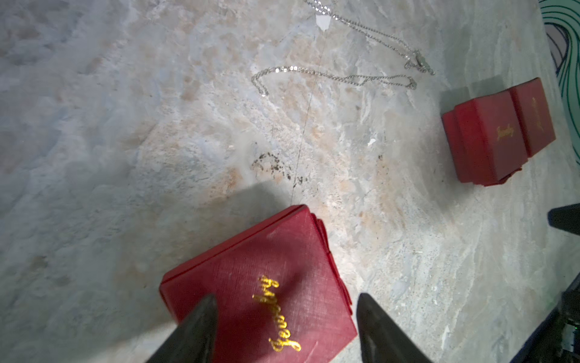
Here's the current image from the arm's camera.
Tell me whether the red jewelry box at <482, 125> is left or right of the end effector.
Answer:
Right.
Suppose you drive the end effector forward by 0.1m. Would you still come up short of the red jewelry box at <482, 125>? Reply YES or NO.
Answer:
YES.
